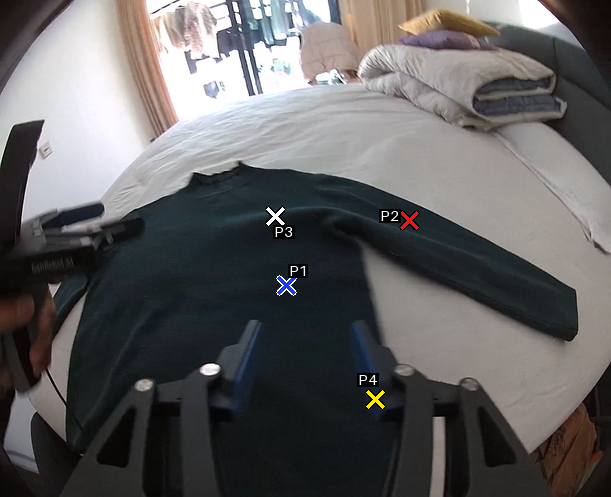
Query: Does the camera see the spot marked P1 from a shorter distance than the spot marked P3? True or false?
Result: True.
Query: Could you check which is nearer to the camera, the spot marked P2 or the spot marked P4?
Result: The spot marked P4.
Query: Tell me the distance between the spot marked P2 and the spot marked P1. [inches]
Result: ~7.3in.
